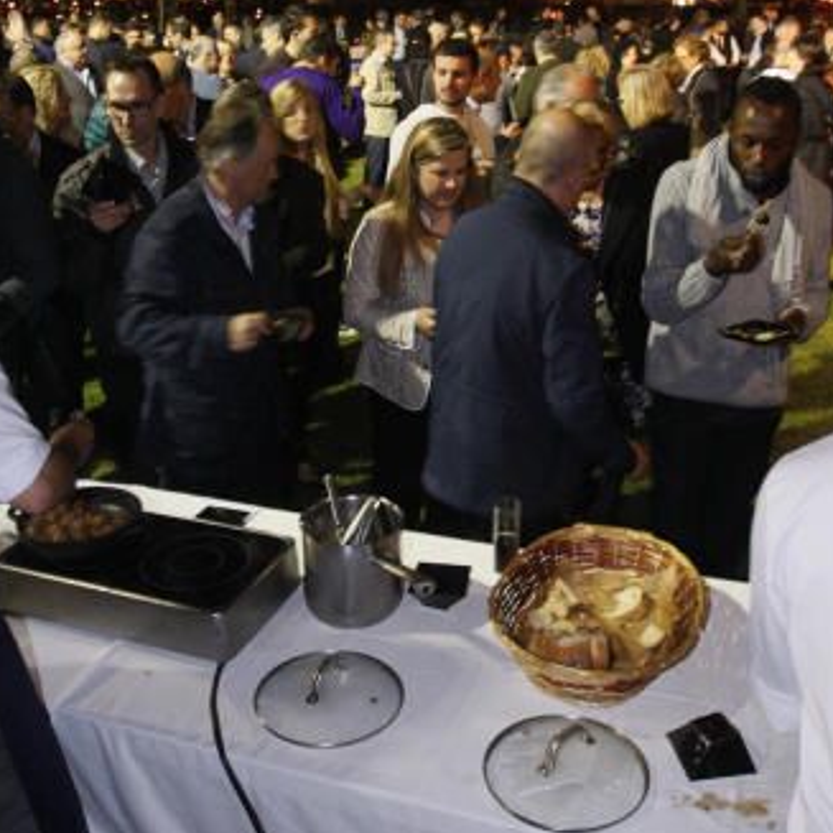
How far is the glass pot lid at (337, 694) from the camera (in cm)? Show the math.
Edge pixels: (252, 704), (404, 693)
Actual span ≈ 35.4 cm
Apparent span = √((404 − 252)² + (704 − 693)²) = 152 px
Focal length ≈ 1020 px
Distance = focal length × actual span / apparent span = 1020 × 35.4 / 152 = 237.6 cm
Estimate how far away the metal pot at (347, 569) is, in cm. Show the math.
Edge pixels: (353, 493), (353, 629)
Actual span ≈ 35.4 cm
Apparent span = 629 − 493 = 136 px
Distance = focal length × actual span / apparent span = 1020 × 35.4 / 136 = 265.5 cm
